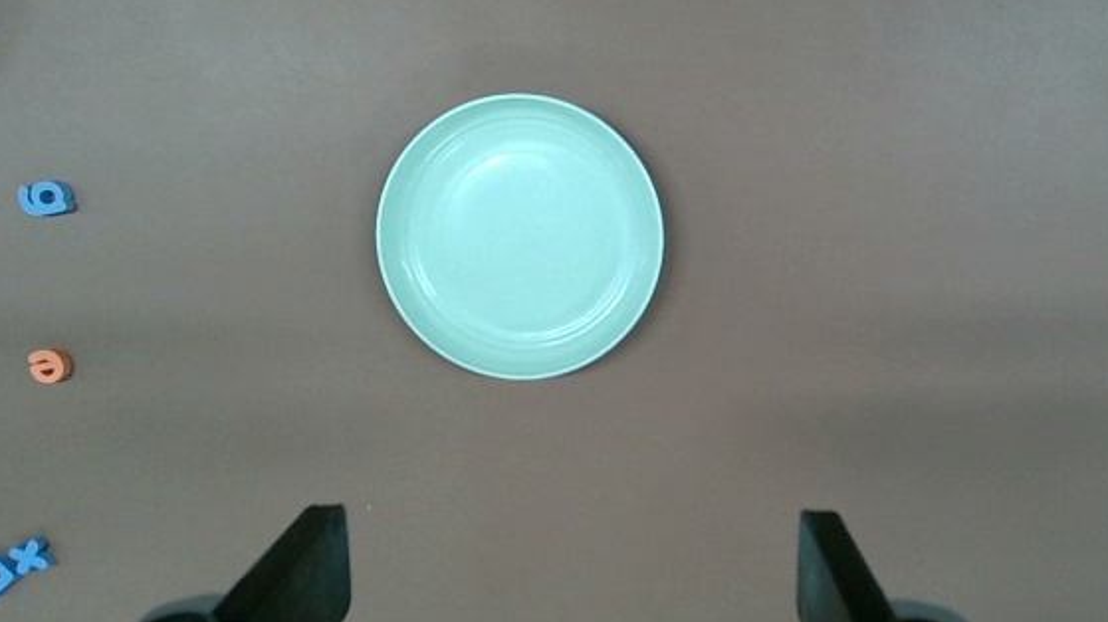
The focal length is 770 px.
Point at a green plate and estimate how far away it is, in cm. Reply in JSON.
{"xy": [522, 236], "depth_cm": 54.7}
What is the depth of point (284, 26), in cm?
53.7
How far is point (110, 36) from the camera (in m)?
0.540
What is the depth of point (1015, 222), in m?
0.544
